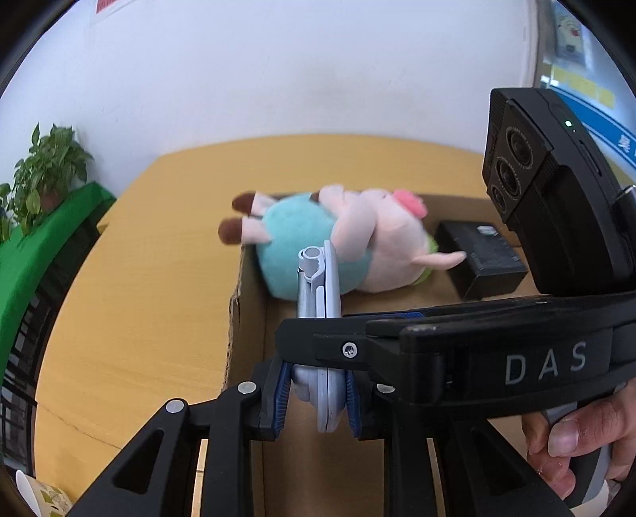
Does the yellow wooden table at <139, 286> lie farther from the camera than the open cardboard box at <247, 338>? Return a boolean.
true

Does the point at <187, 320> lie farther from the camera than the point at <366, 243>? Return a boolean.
true

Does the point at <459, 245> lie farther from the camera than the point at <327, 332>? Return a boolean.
true

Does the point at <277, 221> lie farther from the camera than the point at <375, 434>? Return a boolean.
true

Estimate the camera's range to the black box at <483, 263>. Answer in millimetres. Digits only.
233

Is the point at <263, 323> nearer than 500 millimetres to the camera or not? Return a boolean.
true

